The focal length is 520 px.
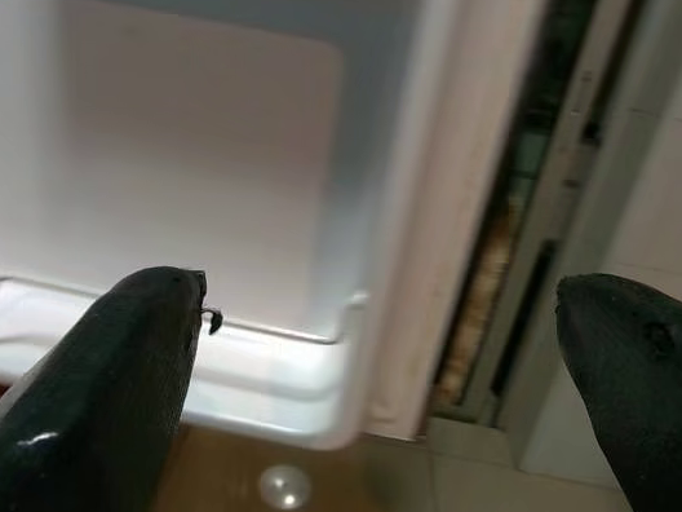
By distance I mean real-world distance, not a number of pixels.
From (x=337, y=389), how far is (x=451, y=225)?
10.1 centimetres

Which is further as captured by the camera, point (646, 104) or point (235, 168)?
point (646, 104)

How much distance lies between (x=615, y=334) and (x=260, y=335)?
0.221 m

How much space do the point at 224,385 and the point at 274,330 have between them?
0.132 ft

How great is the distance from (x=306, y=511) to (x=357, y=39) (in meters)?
0.892

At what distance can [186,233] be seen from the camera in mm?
270

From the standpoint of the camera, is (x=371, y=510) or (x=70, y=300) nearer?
(x=70, y=300)

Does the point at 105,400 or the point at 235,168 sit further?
the point at 235,168

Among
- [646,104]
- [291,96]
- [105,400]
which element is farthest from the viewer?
[646,104]

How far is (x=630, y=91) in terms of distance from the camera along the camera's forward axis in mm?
854

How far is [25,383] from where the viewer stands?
0.208 ft

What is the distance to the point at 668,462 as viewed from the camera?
6.9 cm

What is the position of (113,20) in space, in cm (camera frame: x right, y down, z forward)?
(-10.2, -10.5, 22.9)

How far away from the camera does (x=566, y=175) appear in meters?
0.917

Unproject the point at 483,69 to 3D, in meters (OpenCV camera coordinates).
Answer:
(0.051, -0.067, 0.186)

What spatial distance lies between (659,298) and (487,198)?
0.462 feet

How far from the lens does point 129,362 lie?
0.067m

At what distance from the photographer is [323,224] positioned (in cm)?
26.0

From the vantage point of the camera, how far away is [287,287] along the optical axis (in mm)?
275

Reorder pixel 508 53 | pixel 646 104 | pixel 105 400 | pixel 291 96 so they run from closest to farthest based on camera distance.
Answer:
pixel 105 400 → pixel 508 53 → pixel 291 96 → pixel 646 104

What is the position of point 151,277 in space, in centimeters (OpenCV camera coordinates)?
(-3.1, 0.3, 8.7)

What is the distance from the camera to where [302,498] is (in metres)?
0.952

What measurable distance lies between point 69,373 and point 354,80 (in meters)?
0.194
